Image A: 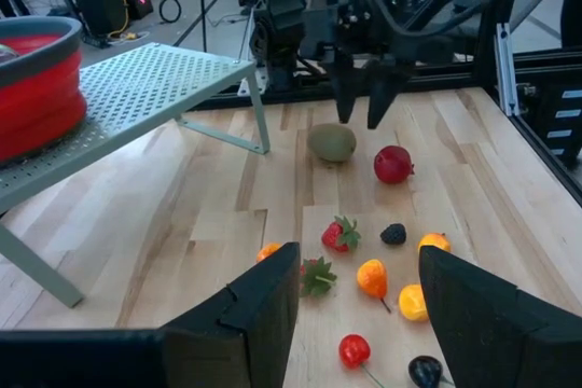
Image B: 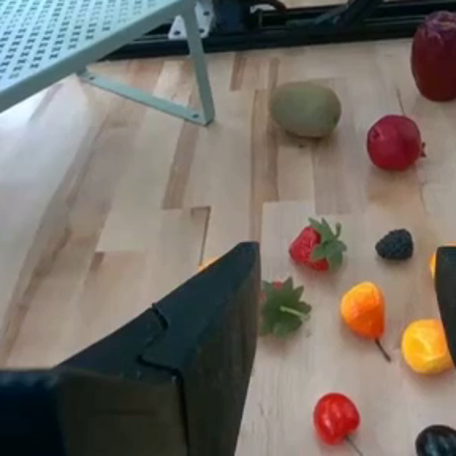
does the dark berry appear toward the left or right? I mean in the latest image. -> right
